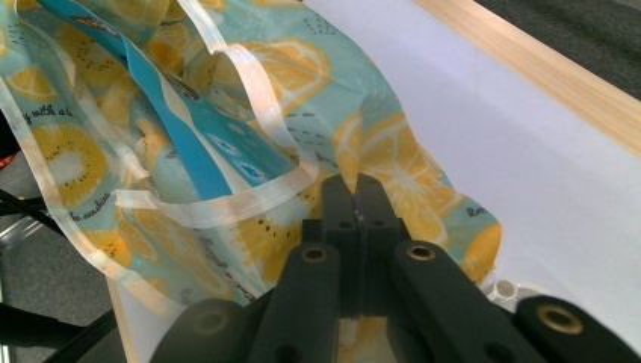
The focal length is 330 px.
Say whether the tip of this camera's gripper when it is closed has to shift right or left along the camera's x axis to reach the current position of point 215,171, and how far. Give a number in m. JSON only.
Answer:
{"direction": "left", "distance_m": 0.044}

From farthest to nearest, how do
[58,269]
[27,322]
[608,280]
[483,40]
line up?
1. [58,269]
2. [27,322]
3. [483,40]
4. [608,280]

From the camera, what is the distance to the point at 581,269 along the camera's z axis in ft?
0.898

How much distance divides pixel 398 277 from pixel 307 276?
19 millimetres

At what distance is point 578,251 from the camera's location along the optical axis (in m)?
0.280

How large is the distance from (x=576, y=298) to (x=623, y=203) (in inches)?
3.86

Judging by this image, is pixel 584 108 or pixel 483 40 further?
pixel 483 40

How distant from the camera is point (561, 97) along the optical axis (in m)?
0.345

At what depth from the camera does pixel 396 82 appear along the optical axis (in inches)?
15.53

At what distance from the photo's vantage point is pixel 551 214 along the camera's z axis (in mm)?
297

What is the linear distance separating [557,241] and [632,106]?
6.89 inches

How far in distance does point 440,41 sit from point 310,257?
414 millimetres

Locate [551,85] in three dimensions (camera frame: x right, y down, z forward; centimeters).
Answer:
(25.0, -10.4, 35.3)

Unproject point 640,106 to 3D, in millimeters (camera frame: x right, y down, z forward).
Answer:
(325, -76, 332)

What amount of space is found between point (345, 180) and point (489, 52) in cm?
37.1

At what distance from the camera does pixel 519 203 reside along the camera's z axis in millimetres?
307

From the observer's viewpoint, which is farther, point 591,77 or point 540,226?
point 591,77

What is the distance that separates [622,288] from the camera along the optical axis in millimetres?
262

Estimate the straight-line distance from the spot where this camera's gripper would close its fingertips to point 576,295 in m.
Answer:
0.268

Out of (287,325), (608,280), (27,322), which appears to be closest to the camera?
(287,325)

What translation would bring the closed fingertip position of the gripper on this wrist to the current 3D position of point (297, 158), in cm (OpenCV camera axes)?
(-1.7, -1.5, 0.5)

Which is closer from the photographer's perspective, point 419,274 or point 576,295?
point 419,274

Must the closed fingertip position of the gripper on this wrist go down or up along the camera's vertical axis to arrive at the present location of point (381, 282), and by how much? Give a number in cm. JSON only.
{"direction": "down", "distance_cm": 1.9}

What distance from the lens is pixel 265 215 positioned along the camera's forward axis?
4.35 inches

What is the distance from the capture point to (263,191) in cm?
10.7

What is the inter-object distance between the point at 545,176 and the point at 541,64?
5.66 inches

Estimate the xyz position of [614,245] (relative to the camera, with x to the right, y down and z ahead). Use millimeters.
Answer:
(249, 55, 276)
